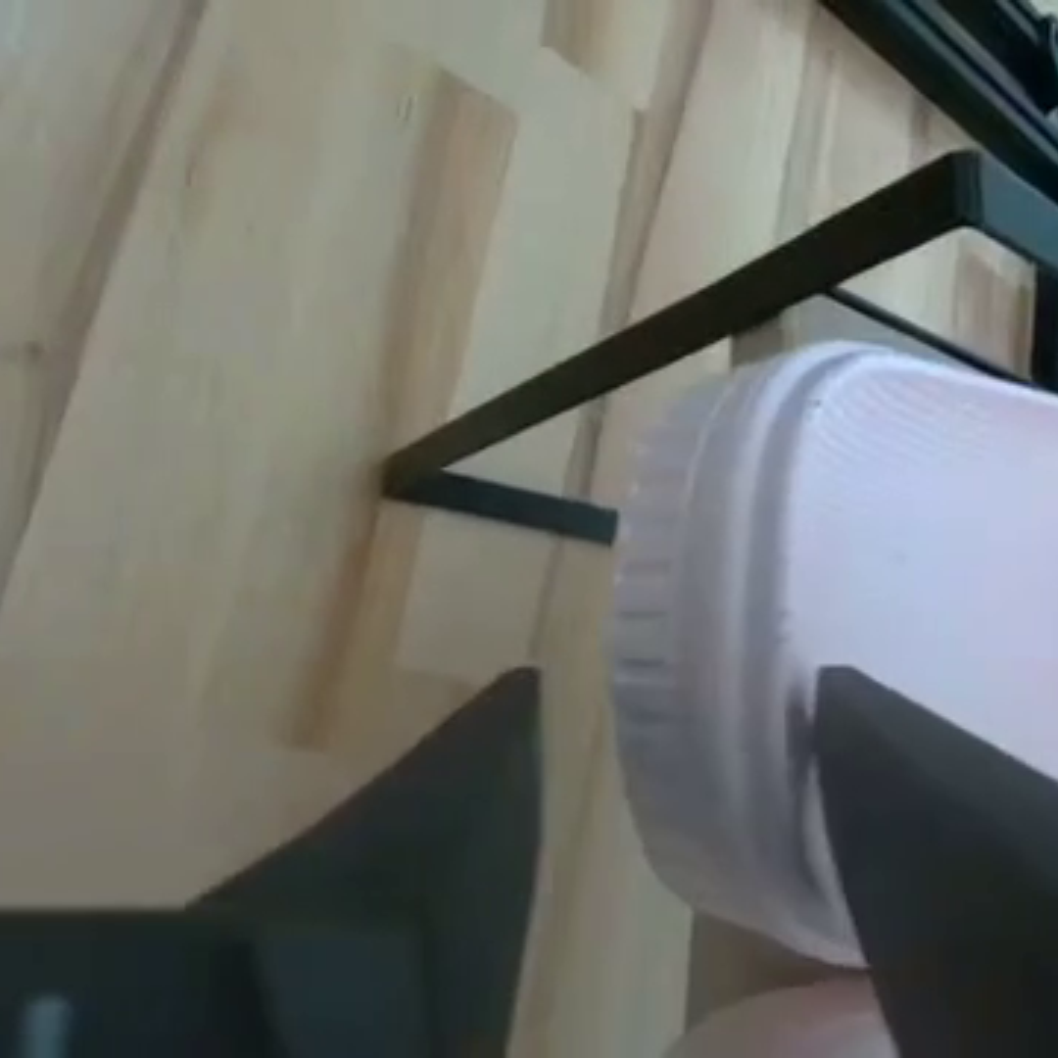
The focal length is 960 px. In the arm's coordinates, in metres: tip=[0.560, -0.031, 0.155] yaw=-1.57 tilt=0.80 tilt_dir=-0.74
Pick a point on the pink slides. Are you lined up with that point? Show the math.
Pink slides: at (1047, 633)
Going straight down, the gripper lands at: (696, 694)
Gap right in the picture ≈ 0.058 m
Gap up in the picture ≈ 0.010 m
Picture right, in the arm's axes = (cos(yaw), sin(yaw)) = (cos(-1.57), sin(-1.57)) = (0.001, -1.000)
Picture up, in the arm's axes = (-sin(yaw), cos(yaw)) = (1.000, 0.001)
Move = gap right × picture right + gap up × picture up = 0.058 × (0.001, -1.000) + 0.010 × (1.000, 0.001) = (0.010, -0.058) m
Target = tip + move = (0.560, -0.031) + (0.010, -0.058) = (0.570, -0.089) m
Distance to move = √(0.010² + (-0.058)²) = 0.059 m
Lined up (within 0.02 m)? 0.059 ≥ 0.02, so no
